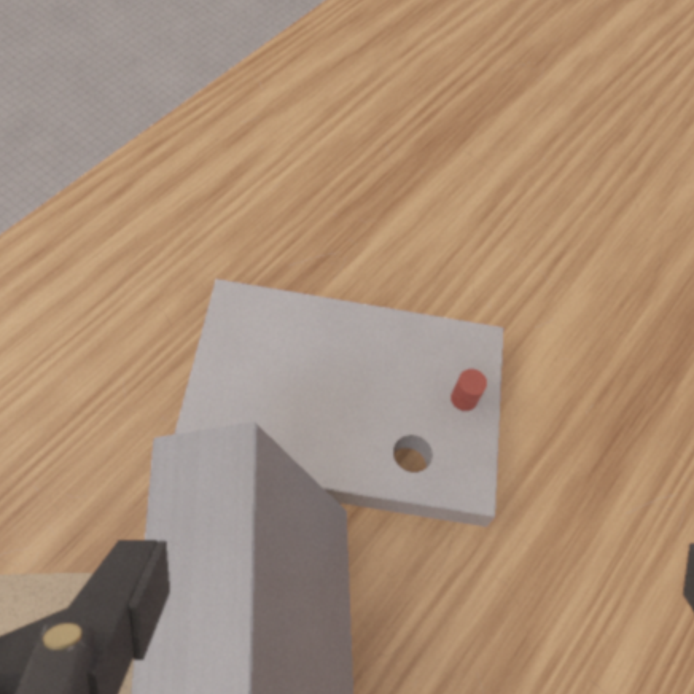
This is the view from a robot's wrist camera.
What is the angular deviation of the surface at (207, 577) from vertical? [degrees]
68
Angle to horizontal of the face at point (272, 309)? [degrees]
0
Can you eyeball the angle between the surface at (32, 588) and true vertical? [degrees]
90
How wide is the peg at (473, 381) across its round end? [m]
0.011
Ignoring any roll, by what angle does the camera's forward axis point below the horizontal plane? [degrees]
60
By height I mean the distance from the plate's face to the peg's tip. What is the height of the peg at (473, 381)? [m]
0.015
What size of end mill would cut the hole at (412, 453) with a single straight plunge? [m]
0.015
